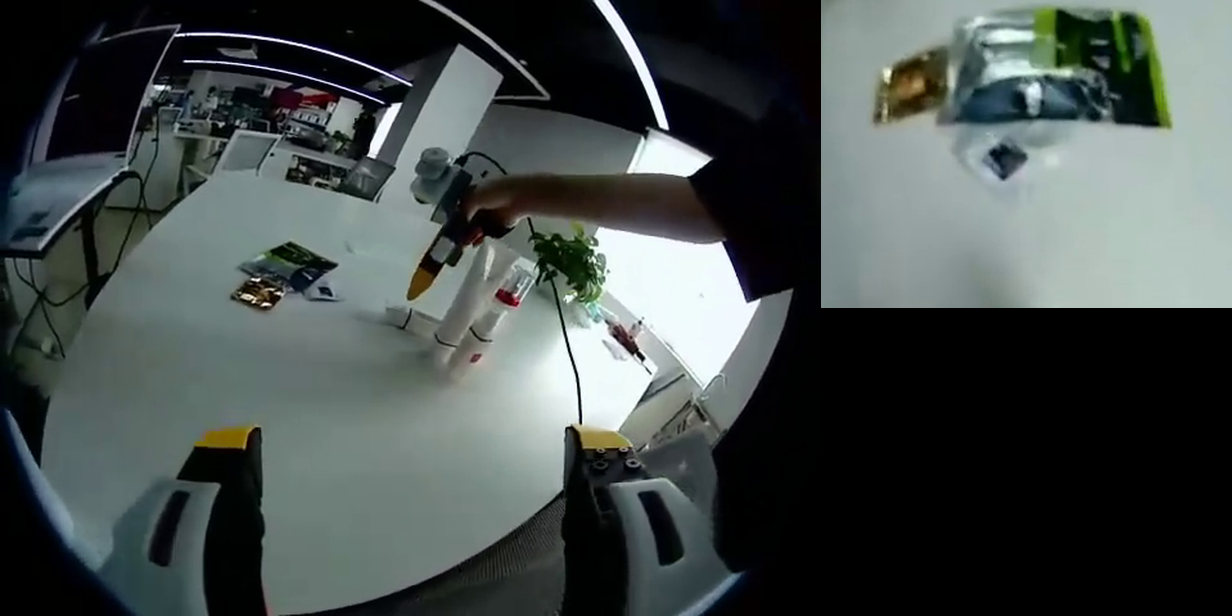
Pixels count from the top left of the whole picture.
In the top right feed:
Estimate how far from the lens the small dark packet @ (1006, 158) is. No need to be exact. 20 cm.
Which would the camera see as farther away: the surface at (827, 71) or the surface at (1136, 143)? The surface at (827, 71).
Kindly provide the distance between the small dark packet @ (1006, 158) and the surface at (1162, 83). No need to be exact. 13 cm.
distance from camera to the surface at (1057, 168)? No need to be exact. 19 cm.
Camera-to-surface at (823, 73) range? No need to be exact. 27 cm.
I need the depth offset of the surface at (1162, 83) relative to the surface at (1097, 192), please. No need to be exact. 3 cm.
Any idea how far the surface at (823, 73) is from the surface at (1057, 168)? No need to be exact. 26 cm.
